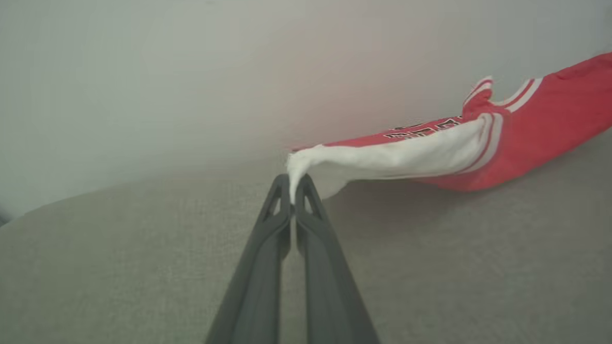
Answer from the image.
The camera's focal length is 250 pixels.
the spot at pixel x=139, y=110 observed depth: 415 millimetres
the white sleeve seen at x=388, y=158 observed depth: 141 millimetres
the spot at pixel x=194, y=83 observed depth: 420 millimetres
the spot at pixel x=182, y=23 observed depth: 364 millimetres
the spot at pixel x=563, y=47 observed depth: 480 millimetres
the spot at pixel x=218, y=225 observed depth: 231 millimetres
